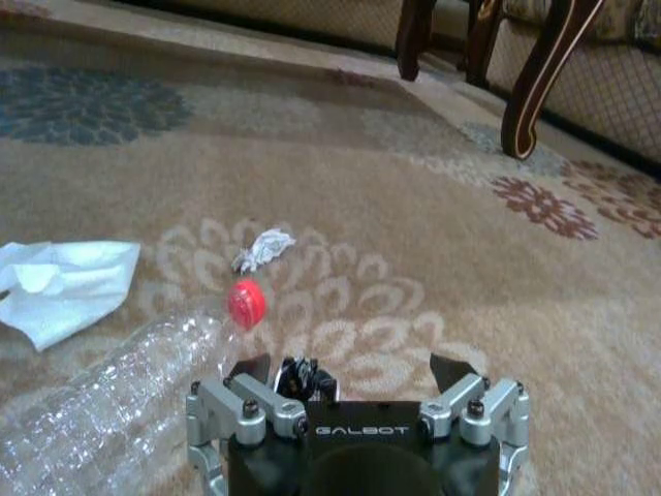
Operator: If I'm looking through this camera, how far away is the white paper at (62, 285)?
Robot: The camera is 0.256m from the white paper at (62, 285).
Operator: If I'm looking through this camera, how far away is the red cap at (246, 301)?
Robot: The camera is 0.279m from the red cap at (246, 301).
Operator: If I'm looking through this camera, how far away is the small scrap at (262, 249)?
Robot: The camera is 0.382m from the small scrap at (262, 249).
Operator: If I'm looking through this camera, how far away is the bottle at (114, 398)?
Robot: The camera is 0.213m from the bottle at (114, 398).
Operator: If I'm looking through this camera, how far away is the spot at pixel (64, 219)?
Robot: The camera is 0.371m from the spot at pixel (64, 219).
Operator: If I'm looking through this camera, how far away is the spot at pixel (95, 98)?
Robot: The camera is 0.630m from the spot at pixel (95, 98).
